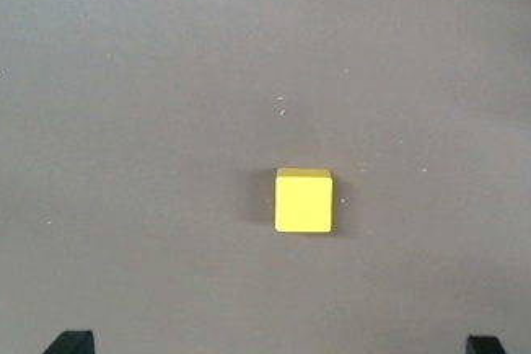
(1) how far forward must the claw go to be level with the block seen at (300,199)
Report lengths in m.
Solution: 0.388
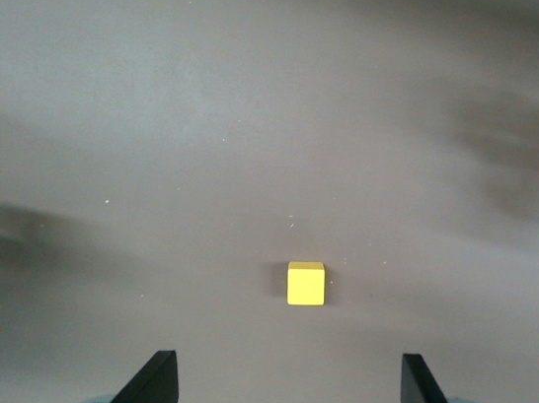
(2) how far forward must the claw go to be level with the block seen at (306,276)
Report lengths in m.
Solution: 0.347
